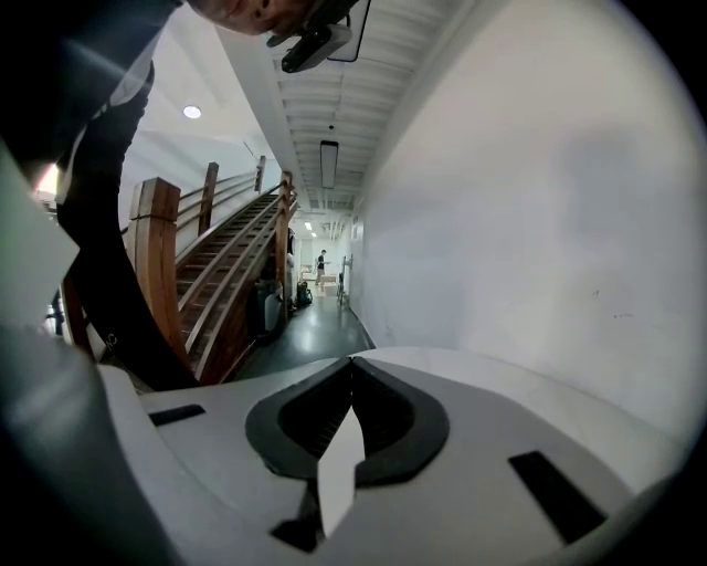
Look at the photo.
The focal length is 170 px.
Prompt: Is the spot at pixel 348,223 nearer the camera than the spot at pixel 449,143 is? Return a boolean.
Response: false

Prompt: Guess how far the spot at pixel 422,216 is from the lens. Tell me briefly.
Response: Estimated at 3.2 feet.

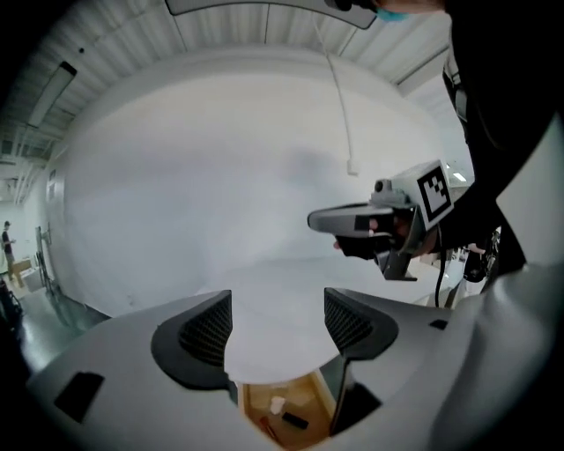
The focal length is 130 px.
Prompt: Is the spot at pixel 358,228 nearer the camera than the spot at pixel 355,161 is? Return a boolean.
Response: true

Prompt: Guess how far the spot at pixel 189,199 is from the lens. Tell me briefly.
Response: Estimated at 2.2 feet.

